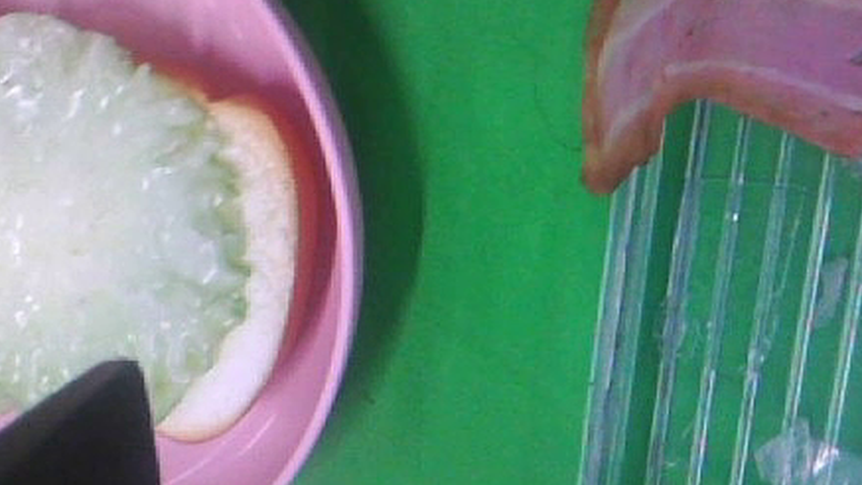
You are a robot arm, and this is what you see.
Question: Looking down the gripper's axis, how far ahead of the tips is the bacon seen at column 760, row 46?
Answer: About 128 mm.

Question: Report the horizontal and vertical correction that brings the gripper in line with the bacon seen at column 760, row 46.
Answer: It needs 64 mm to the right and 13 mm up.

